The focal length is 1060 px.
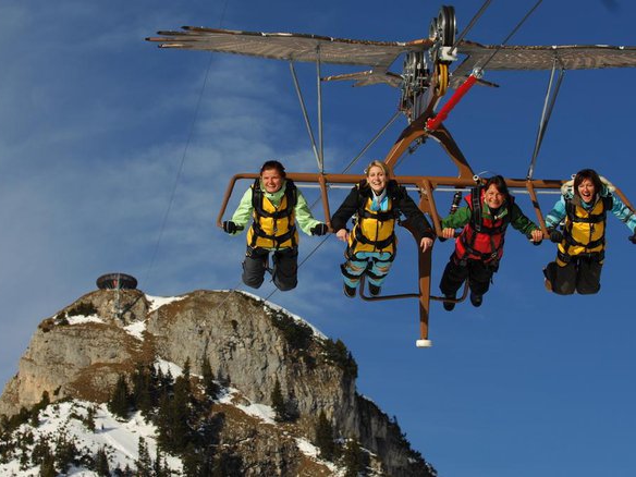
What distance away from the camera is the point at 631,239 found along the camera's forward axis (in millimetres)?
23245

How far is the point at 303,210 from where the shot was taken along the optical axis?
23061 millimetres

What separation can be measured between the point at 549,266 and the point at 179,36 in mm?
11573

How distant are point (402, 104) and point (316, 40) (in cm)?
394

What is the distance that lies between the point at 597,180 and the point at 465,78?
41.6 feet

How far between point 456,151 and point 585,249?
5.37 m

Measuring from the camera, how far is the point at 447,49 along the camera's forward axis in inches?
1112

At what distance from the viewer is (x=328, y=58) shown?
33098 mm

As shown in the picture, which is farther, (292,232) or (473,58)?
(473,58)

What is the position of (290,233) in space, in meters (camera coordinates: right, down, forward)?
(-0.62, -0.11, 23.53)

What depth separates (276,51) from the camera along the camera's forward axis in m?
30.2

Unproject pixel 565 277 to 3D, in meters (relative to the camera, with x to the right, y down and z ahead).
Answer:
(5.71, 0.89, 24.42)

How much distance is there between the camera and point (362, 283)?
82.3ft

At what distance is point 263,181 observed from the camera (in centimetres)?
2283

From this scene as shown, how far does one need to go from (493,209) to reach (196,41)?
10272 millimetres

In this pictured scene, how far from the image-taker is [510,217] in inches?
923

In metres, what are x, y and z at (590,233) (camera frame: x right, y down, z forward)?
(6.09, -0.11, 23.66)

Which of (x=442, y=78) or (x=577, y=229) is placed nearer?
(x=577, y=229)

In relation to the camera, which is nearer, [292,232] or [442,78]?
[292,232]

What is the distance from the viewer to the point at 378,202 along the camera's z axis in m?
22.8

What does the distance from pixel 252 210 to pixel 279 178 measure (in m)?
1.09
